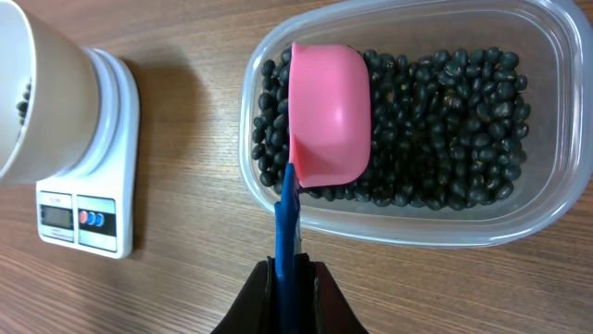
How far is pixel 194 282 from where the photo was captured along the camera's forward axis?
0.277 meters

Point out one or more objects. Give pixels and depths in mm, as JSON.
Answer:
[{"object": "tub", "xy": [556, 111], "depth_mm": 124}, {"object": "scoop", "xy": [329, 115], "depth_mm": 125}]

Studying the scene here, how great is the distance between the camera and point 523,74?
0.151 m

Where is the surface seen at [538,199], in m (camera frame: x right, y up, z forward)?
(0.101, -0.013, 0.122)

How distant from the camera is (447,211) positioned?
0.542ft

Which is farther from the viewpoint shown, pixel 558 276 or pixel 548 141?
pixel 558 276

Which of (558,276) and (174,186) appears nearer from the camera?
(558,276)

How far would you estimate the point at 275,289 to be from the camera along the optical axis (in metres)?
0.078

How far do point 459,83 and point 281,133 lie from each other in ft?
0.341

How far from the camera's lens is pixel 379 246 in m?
0.211

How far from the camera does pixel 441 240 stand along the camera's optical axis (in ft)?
0.437

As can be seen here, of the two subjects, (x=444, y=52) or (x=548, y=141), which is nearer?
(x=548, y=141)

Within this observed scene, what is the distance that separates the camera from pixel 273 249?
0.246m

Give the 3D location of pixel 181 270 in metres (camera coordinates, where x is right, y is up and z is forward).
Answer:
(-0.107, -0.099, 0.284)

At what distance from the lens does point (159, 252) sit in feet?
0.975

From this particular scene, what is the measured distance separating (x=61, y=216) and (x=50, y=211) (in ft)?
0.074

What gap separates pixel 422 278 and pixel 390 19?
0.529ft

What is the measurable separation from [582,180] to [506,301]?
0.102 meters
